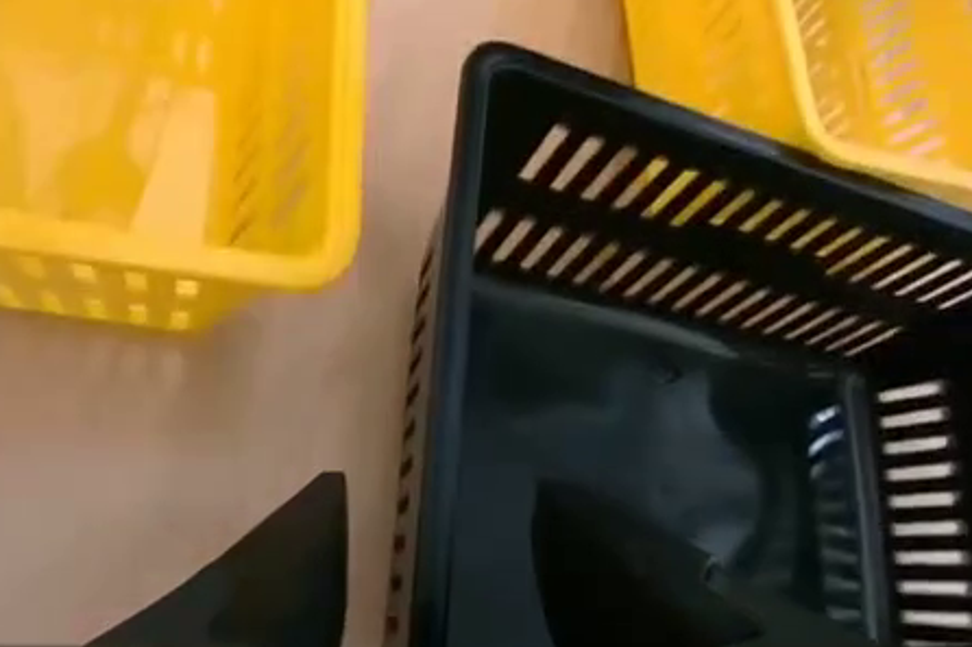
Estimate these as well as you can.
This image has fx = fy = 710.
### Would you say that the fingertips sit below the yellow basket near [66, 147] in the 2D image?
Yes.

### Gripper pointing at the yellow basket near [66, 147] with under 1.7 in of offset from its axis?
No.

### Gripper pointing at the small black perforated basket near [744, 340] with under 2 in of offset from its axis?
No.

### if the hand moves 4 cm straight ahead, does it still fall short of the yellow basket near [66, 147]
Yes.

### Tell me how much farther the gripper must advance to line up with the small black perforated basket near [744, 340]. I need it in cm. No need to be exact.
8

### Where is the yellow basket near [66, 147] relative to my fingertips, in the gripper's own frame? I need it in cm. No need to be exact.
8 to the left, 5 up, 6 forward

